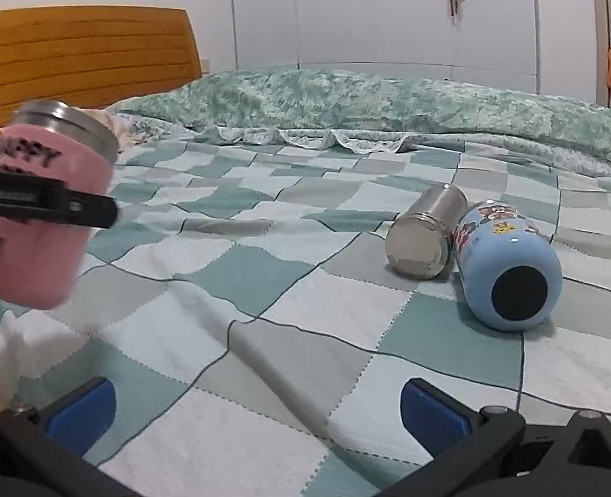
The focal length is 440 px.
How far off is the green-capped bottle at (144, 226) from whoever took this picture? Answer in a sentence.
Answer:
I don't see any green-capped bottle in this image.
What distance is the pink cup from the camera at? Tell me briefly.
Answer:
19.6 cm.
Please tell me the depth of the wooden headboard at (35, 69) as seen from the camera. Tell me briefly.
Answer:
Roughly 126.6 cm from the viewpoint.
At which pixel can you see a checked blanket, and how far away, in cm?
Answer:
(258, 323), 31.3 cm
Between the green duvet at (406, 105) and the point at (170, 208), what's the distance? Tell me briefly.
Answer:
Best guess: 66.5 cm.
